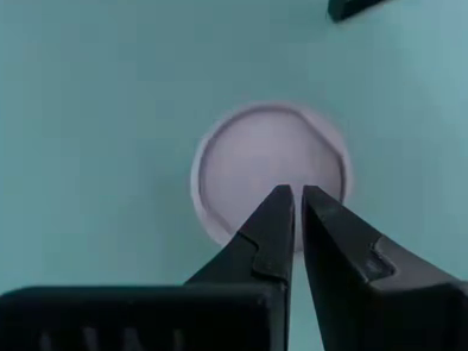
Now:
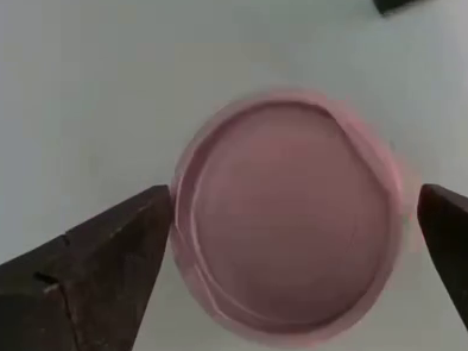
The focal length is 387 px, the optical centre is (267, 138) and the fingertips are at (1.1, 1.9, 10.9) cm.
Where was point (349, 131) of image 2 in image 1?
[312, 123]
